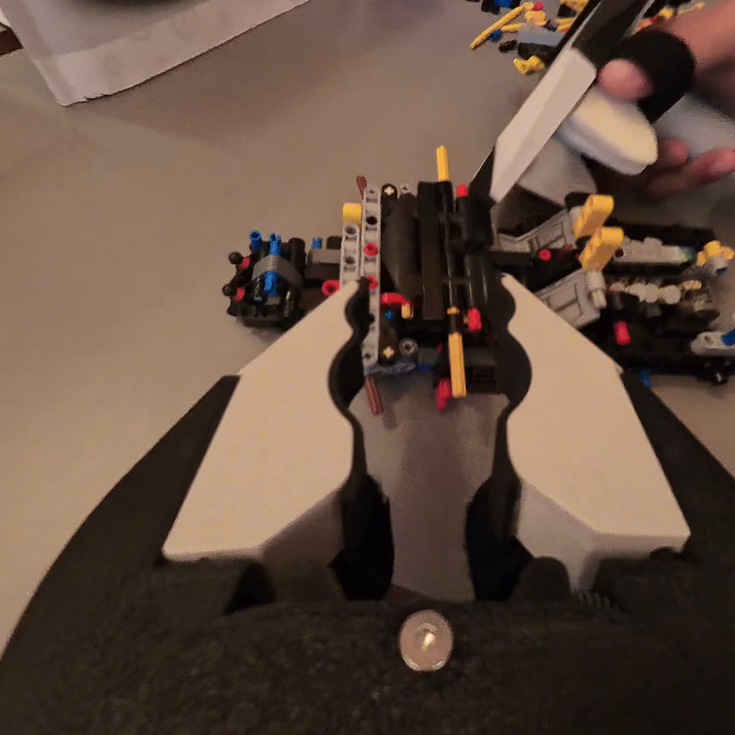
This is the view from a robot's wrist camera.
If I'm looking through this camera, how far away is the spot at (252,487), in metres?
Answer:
0.076 m.
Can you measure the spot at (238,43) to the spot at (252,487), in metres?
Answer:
Straight line: 0.325 m.
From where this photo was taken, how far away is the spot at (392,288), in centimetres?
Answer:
Roughly 17.8 cm.
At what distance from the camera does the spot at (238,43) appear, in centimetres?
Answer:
It's 29.4 cm away.
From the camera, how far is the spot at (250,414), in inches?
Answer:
Its depth is about 3.5 in.
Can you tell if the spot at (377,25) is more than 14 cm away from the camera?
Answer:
yep
